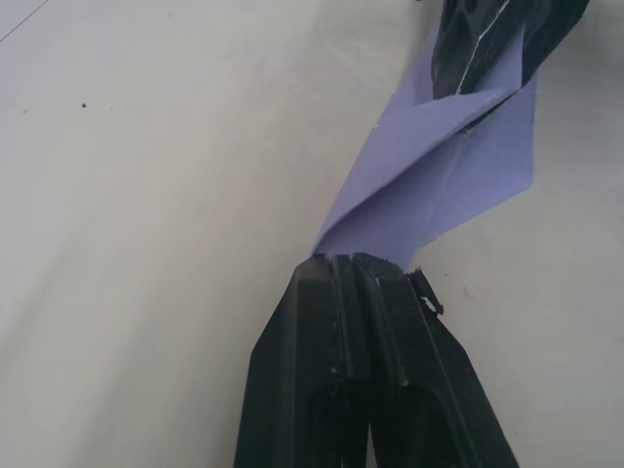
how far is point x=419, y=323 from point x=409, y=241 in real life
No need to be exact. About 4 cm.
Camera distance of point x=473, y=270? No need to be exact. I'd estimate 10 cm.
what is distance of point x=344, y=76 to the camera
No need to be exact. About 15 cm.
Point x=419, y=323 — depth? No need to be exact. Maybe 6 cm.
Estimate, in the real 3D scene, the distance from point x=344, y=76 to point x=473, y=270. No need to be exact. Best guess: 9 cm.
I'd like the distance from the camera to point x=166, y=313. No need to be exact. 11 cm or so.
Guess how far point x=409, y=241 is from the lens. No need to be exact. Around 10 cm.
